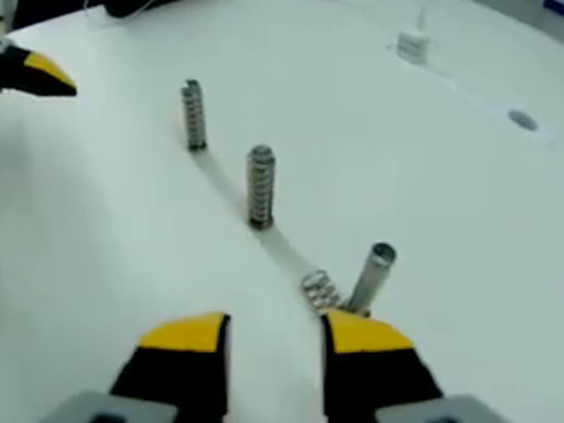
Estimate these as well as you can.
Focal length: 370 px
Question: I'd like the distance from the camera to the bare pin located at [373, 277]. (in cm)
Answer: around 15.0 centimeters

Question: Given 80 centimeters, is point [250, 30] nearer the camera than that? Write 1 for yes and 0 for no.
Answer: 1

Question: Okay, how far behind point [487, 355] does point [19, 150] sit in cm?
Answer: around 9.4 centimeters

Question: Point [442, 275] vs point [119, 193]: is the first one farther from the camera? Write 1 for yes and 0 for no.
Answer: 0

Question: How far is point [520, 408] from me, looking through this camera in cm?
Answer: around 14.2 centimeters

Question: Camera-to-point [114, 176] range in cm?
Answer: around 24.9 centimeters

Question: Distance from point [442, 275] to the bare pin located at [373, 277] in cm?
Answer: around 8.0 centimeters

Question: Give me the direct distance from point [520, 408] to point [487, 355]. (in cm)
Answer: around 4.0 centimeters

